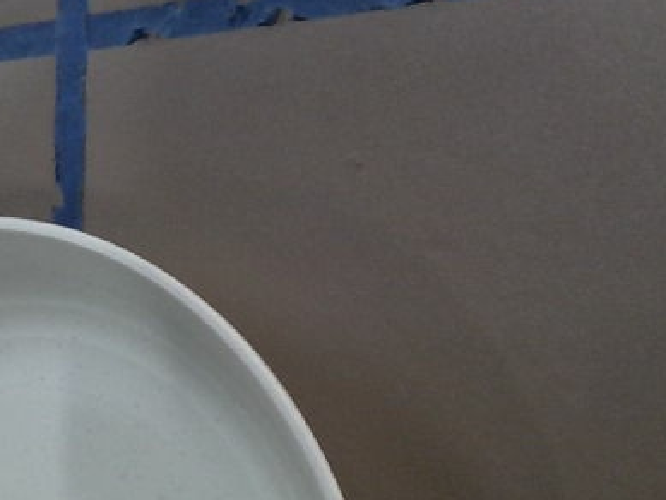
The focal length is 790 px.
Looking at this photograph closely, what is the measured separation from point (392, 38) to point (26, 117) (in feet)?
0.337

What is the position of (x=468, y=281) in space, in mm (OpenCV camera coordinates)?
(30, 7, 177)

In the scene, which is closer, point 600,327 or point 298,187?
point 600,327

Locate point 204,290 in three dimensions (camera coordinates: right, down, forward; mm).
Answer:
(-32, 10, 196)

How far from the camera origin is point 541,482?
0.549 feet

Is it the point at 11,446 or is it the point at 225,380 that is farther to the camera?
the point at 11,446

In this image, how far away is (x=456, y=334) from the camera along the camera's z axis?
0.176 m

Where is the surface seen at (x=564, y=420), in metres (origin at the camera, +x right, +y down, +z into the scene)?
(0.049, 0.036, 0.167)

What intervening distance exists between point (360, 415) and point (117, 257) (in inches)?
2.60

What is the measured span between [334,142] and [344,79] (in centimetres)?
1.5

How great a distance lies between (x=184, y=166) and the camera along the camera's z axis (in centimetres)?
20.1

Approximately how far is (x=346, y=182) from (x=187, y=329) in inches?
2.00

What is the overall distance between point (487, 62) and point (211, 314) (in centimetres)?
8.4

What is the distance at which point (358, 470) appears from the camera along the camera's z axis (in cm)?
17.9

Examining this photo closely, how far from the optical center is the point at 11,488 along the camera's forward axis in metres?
0.201

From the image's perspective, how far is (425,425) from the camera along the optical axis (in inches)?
6.92

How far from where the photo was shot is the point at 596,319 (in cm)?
16.8

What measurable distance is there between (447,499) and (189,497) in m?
0.061

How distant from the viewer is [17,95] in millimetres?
219

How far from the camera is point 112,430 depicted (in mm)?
194
